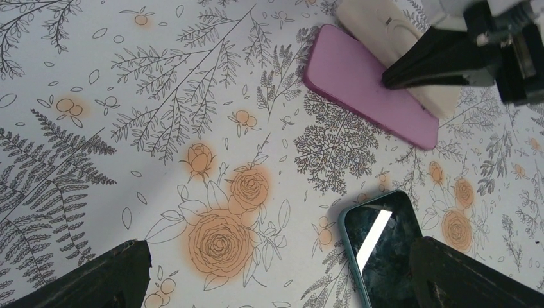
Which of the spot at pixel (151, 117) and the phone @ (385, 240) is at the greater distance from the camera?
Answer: phone @ (385, 240)
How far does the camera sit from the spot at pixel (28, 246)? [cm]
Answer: 14.2
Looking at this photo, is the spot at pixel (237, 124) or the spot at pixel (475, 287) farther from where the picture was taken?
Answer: spot at pixel (237, 124)
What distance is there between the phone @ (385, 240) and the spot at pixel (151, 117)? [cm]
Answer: 19.1
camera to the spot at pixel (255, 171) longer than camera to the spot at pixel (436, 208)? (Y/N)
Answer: N
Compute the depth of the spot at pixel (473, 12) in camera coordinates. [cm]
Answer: 13.6
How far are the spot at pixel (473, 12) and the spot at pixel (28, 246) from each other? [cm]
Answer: 25.4
